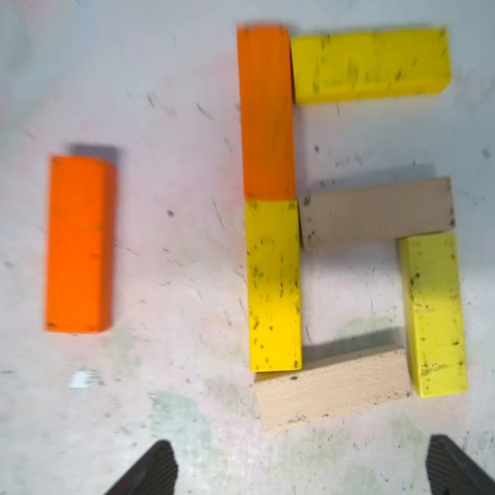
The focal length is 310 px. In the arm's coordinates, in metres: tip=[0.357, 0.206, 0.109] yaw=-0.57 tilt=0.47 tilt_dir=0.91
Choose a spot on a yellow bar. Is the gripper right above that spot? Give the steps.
Yellow bar: at (369, 66)
Going straight down, the gripper lands at: (289, 371)
Offset right in the picture ≈ 0.044 m
Offset up in the picture ≈ 0.160 m
Picture right, in the arm's axes = (cos(yaw), sin(yaw)) = (cos(-0.57), sin(-0.57)) = (0.842, -0.540)
Picture up, in the arm's axes = (-sin(yaw), cos(yaw)) = (0.540, 0.842)
Move = offset right × picture right + offset up × picture up = 0.044 × (0.842, -0.540) + 0.160 × (0.540, 0.842) = (0.123, 0.111) m
New position = tip + move = (0.357, 0.206) + (0.123, 0.111) = (0.480, 0.317) m
Distance to move = √(0.123² + 0.111²) = 0.166 m
Lined up (within 0.02 m)? 0.166 ≥ 0.02, so no
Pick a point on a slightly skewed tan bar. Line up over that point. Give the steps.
Slightly skewed tan bar: at (330, 389)
Going straight down, the gripper lands at: (289, 371)
Offset right in the picture ≈ 0.023 m
Offset up in the picture ≈ -0.010 m
Picture right, in the arm's axes = (cos(yaw), sin(yaw)) = (cos(-0.57), sin(-0.57)) = (0.842, -0.540)
Picture up, in the arm's axes = (-sin(yaw), cos(yaw)) = (0.540, 0.842)
Move = offset right × picture right + offset up × picture up = 0.023 × (0.842, -0.540) + (-0.010) × (0.540, 0.842) = (0.014, -0.021) m
New position = tip + move = (0.357, 0.206) + (0.014, -0.021) = (0.371, 0.185) m
Distance to move = √(0.014² + (-0.021)²) = 0.025 m
Lined up to begin with (within 0.02 m)? 0.025 ≥ 0.02, so no
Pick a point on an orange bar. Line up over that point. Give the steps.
Orange bar: at (265, 114)
Going straight down, the gripper lands at: (289, 371)
Offset right in the picture ≈ -0.014 m
Offset up in the picture ≈ 0.133 m
Picture right, in the arm's axes = (cos(yaw), sin(yaw)) = (cos(-0.57), sin(-0.57)) = (0.842, -0.540)
Picture up, in the arm's axes = (-sin(yaw), cos(yaw)) = (0.540, 0.842)
Move = offset right × picture right + offset up × picture up = -0.014 × (0.842, -0.540) + 0.133 × (0.540, 0.842) = (0.060, 0.120) m
New position = tip + move = (0.357, 0.206) + (0.060, 0.120) = (0.417, 0.326) m
Distance to move = √(0.060² + 0.120²) = 0.134 m
Lined up to begin with (within 0.02 m)? 0.134 ≥ 0.02, so no
